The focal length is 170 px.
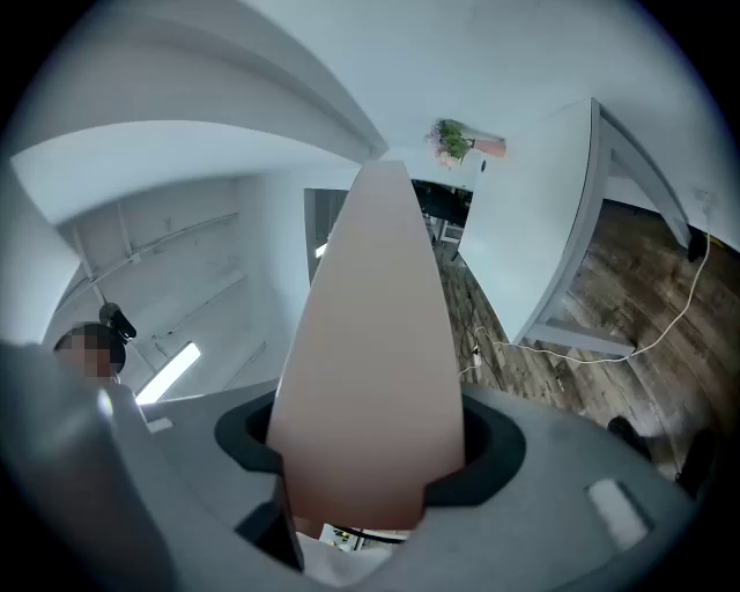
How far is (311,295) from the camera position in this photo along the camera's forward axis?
9.0 centimetres

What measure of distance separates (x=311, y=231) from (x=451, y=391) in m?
2.072

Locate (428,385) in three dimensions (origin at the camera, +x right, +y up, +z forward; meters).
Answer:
(0.024, -0.038, 0.065)

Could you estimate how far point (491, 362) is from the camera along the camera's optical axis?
1.522 meters

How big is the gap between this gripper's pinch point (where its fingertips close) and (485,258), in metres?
0.741

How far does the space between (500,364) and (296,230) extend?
2509 millimetres

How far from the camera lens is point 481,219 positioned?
0.710 m

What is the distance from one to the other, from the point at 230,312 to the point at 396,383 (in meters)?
3.133

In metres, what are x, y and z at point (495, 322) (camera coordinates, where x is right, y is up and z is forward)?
(1.405, -0.312, 1.675)

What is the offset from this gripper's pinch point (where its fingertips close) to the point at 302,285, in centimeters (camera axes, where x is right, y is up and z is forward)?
(-84.5, 16.8, 203.3)

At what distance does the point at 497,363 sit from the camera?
142.1 centimetres

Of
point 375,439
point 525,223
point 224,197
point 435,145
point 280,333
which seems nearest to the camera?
point 375,439

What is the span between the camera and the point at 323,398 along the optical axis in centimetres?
6.2

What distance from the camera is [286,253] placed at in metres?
1.951

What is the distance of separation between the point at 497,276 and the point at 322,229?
13.641ft

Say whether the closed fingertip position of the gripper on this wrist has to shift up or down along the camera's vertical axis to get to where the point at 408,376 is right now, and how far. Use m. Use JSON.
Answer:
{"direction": "up", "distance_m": 0.019}

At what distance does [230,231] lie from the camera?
193.2 cm

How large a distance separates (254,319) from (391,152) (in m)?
3.248

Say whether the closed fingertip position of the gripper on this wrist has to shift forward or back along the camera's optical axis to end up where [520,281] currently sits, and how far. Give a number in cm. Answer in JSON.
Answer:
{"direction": "forward", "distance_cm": 27.5}

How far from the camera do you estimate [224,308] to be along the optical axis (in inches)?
85.52

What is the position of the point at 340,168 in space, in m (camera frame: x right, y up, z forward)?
(-0.233, 1.031, 1.235)

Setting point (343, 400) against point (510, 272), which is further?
point (510, 272)

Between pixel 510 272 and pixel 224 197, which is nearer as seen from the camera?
pixel 510 272

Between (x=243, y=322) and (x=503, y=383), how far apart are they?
366.9 centimetres

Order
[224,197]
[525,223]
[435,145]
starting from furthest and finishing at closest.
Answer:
[224,197]
[435,145]
[525,223]

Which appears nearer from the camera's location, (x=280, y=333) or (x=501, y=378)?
(x=501, y=378)

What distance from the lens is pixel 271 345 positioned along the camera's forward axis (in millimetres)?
3152
